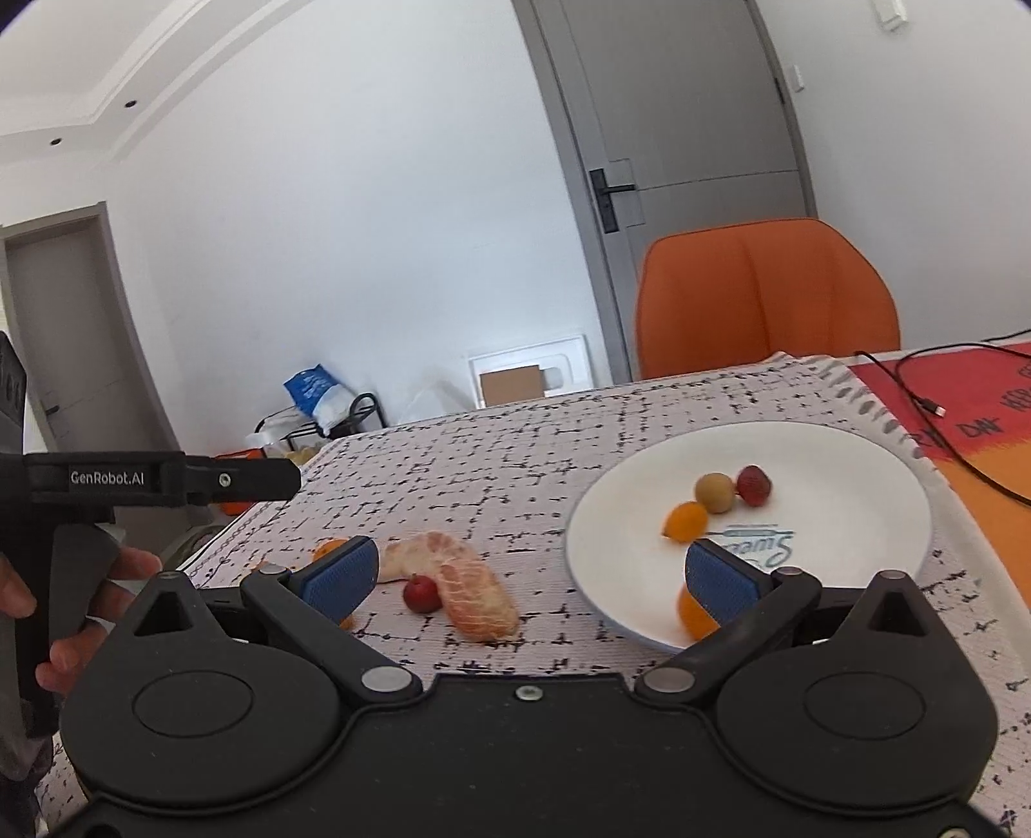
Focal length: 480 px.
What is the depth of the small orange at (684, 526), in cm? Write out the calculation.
Actual span ~ 2.6 cm
Edges: (679, 542), (695, 501)
Apparent span = sqrt((695 - 679)**2 + (542 - 501)**2) = 44 px
Depth = focal length * actual span / apparent span = 480 * 2.6 / 44 = 28.4 cm
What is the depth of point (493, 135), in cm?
152.3
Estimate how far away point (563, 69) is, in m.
1.371
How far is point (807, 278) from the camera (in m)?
0.705
